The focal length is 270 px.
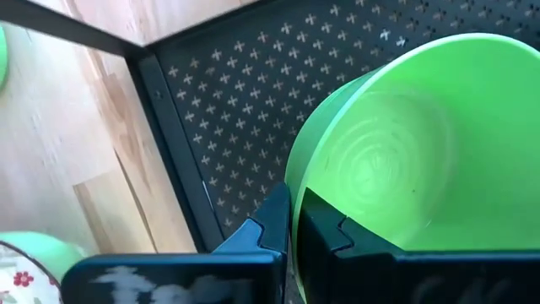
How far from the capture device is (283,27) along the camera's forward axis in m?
0.169

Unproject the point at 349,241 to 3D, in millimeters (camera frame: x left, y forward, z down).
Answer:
(-19, 63, 21)

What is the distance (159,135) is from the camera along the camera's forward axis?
18.3 centimetres

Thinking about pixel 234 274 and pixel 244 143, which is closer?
pixel 234 274

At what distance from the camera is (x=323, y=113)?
0.328 ft

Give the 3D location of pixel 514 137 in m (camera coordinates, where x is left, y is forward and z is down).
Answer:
(-0.106, 0.117, -0.006)

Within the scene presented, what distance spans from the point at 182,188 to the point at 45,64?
126 mm

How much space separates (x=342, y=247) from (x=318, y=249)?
11 mm

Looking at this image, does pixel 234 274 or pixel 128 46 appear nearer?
pixel 234 274

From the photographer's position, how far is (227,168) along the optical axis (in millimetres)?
186

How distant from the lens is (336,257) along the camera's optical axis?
5.9 cm

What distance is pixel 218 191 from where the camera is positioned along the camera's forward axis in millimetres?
188

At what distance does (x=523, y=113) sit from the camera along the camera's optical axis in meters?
0.110

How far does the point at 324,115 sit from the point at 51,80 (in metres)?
0.195

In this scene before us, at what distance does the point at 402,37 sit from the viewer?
165 mm

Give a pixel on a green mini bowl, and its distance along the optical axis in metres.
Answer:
[396,144], 0.134 metres

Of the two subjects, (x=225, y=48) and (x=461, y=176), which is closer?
(x=461, y=176)

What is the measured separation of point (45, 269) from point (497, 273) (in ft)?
0.692
